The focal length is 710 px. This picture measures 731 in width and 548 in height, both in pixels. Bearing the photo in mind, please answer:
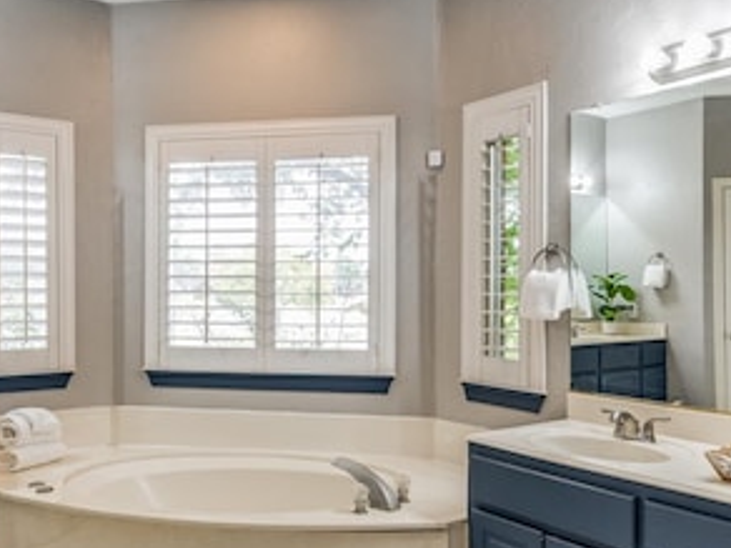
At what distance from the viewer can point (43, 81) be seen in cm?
349

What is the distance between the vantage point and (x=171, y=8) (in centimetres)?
360

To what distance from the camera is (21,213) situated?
337cm

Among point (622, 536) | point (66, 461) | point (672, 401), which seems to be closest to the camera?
point (622, 536)

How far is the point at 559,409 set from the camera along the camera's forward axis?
9.04 ft

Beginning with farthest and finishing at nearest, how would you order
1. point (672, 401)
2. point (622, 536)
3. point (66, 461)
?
point (66, 461) → point (672, 401) → point (622, 536)

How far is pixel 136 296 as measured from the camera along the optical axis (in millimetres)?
3571

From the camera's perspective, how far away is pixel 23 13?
3450 millimetres

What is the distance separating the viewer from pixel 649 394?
2.48 m

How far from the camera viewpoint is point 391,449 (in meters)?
3.28

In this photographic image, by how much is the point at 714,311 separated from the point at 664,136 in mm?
628

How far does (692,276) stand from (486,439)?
0.88 metres

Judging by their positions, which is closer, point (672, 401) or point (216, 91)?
point (672, 401)

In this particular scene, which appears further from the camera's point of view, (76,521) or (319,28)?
(319,28)

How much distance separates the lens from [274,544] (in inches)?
91.8

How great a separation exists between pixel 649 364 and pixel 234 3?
99.4 inches

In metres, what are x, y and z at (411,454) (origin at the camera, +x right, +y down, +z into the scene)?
(0.22, 0.84, 3.25)

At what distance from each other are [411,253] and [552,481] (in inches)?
56.8

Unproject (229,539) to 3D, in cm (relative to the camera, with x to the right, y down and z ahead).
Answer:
(-46, 90, 235)

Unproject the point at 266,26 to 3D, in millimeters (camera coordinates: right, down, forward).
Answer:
(-470, -1174, 3493)

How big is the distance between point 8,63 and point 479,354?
2.55m

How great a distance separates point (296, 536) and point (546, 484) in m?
0.84

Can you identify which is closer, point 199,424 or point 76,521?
point 76,521
